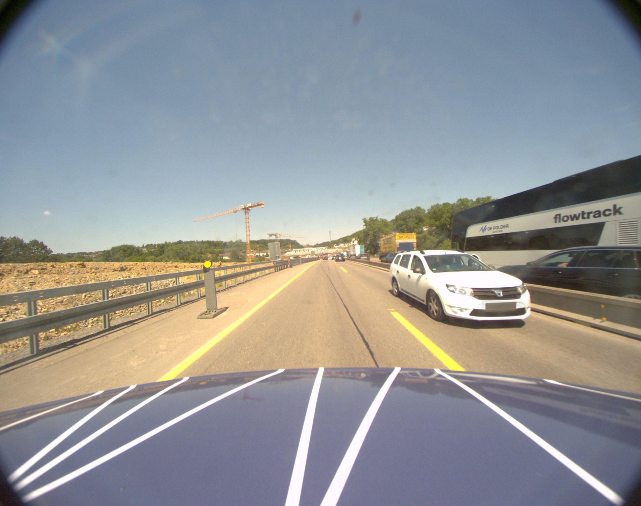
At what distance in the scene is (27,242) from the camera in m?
62.4

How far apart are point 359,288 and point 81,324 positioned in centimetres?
865

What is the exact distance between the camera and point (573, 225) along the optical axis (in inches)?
303

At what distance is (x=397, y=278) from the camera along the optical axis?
7.11m

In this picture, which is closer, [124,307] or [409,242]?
[124,307]

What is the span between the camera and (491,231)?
11.5 metres

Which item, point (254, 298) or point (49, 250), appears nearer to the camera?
point (254, 298)

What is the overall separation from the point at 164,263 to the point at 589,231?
81.8 ft

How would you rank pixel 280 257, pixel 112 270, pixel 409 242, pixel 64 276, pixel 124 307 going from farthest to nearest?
pixel 409 242 > pixel 280 257 > pixel 112 270 > pixel 64 276 > pixel 124 307

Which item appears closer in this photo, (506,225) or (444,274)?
(444,274)

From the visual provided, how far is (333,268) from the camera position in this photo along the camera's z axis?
24.2 metres

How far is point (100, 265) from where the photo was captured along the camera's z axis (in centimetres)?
1396

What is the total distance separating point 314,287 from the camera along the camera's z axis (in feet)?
36.5

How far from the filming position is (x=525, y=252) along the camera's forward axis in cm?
945

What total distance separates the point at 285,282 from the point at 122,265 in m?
11.7

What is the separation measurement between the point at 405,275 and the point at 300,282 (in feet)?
25.7

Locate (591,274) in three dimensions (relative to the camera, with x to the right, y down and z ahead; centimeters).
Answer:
(577, 40, 482)

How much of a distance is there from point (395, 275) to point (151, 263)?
19.3 m

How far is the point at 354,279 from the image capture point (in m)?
13.6

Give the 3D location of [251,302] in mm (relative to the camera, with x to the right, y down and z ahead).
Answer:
(-2546, 1717, 8167)

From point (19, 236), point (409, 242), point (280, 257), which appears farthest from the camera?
point (19, 236)

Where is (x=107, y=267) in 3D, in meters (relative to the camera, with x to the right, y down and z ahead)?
(-13.27, 0.78, 13.97)

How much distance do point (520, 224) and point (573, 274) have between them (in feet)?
18.9
